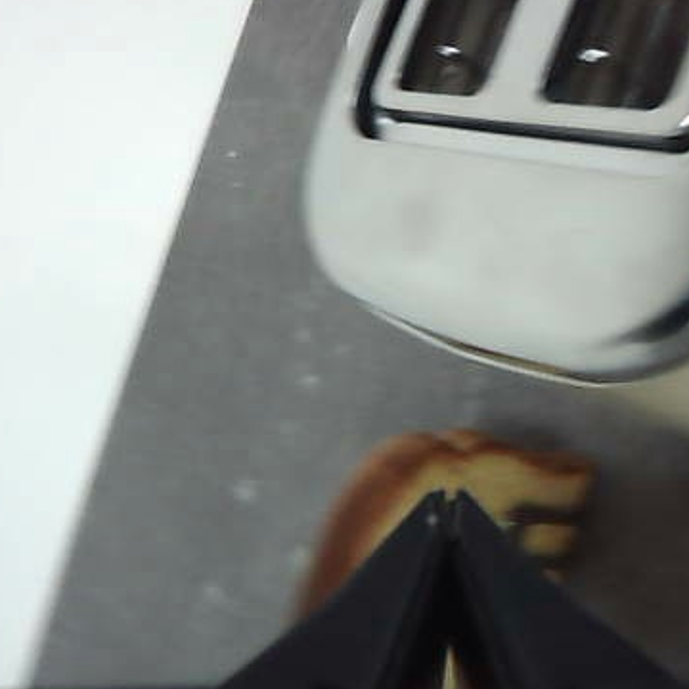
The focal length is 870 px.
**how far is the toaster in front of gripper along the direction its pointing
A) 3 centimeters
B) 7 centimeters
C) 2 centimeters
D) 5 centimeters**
D

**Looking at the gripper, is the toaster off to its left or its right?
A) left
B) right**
B

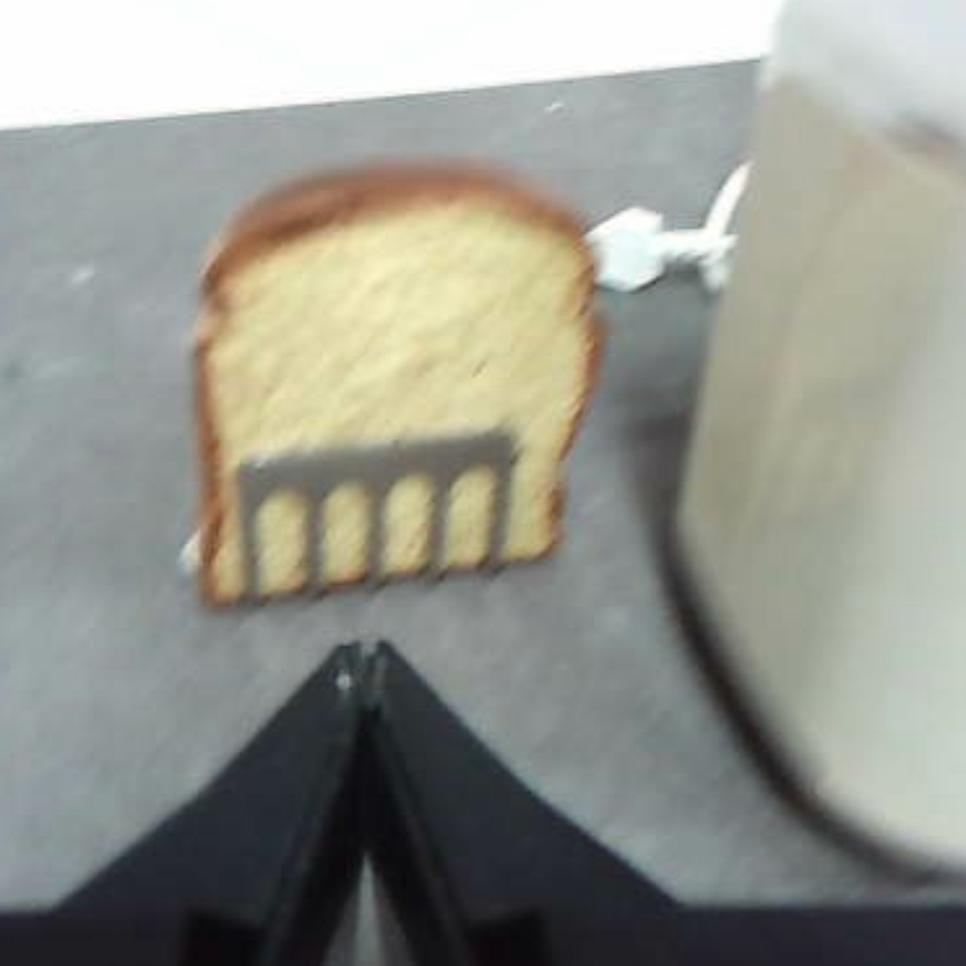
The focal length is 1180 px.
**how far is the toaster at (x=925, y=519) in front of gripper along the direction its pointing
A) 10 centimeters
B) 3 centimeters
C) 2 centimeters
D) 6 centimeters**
A

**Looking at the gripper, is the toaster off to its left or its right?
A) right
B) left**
A

